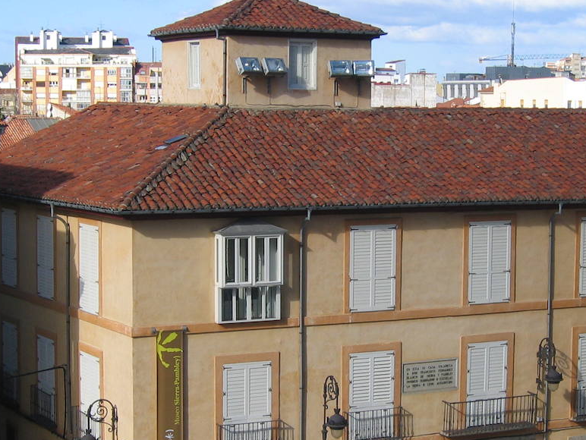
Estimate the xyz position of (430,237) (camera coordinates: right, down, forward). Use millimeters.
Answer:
(3550, 458, 33723)

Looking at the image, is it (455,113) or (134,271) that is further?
(455,113)

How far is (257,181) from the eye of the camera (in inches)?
1266

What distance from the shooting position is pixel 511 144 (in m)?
37.0

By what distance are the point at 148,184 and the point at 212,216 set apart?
1668 mm

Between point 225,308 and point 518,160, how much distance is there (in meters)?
9.87

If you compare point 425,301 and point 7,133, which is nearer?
point 425,301

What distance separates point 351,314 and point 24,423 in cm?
1063

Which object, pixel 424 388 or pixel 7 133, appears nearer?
pixel 424 388

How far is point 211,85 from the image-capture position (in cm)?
3807

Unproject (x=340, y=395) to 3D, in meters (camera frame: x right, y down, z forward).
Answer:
(1.20, 4.44, 32.99)

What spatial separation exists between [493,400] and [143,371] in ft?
31.7

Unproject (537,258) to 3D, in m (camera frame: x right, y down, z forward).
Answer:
(6.57, 1.02, 34.97)

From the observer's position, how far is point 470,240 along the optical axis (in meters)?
34.1

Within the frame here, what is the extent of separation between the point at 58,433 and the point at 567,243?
47.8 feet

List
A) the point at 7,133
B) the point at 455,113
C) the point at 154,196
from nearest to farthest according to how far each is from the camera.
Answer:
the point at 154,196, the point at 455,113, the point at 7,133

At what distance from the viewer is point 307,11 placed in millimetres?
38775

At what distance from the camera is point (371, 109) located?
3783cm

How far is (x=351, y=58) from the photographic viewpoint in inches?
1528

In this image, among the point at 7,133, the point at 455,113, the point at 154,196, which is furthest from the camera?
the point at 7,133

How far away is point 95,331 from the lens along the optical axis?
3268 cm

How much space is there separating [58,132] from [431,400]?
48.0 feet

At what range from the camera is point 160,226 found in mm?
30751
